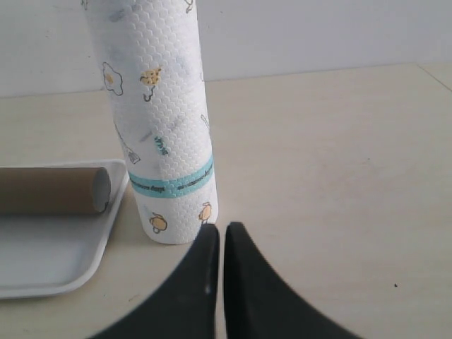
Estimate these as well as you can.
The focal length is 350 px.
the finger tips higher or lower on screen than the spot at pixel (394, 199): lower
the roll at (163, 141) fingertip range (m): 0.173
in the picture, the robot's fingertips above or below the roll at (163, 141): below
